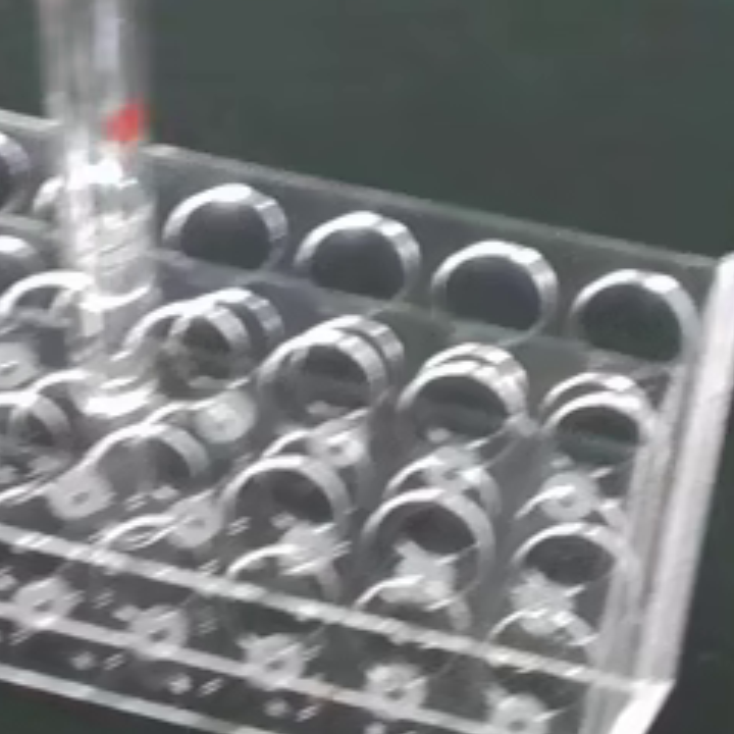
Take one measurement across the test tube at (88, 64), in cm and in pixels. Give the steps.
Real span: about 1.6 cm
Endpoints: (44, 64), (145, 64)
Apparent span = 145 - 44 = 101 px
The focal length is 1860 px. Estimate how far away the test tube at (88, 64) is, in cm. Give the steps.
Depth = focal length * real span / apparent span = 1860 * 1.6 / 101 = 29.5 cm
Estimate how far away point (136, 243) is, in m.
0.333
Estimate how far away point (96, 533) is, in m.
0.368
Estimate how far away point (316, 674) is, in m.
0.365
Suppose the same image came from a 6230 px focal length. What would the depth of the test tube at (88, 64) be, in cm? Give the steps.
Depth = focal length * real span / apparent span = 6230 * 1.6 / 101 = 98.7 cm
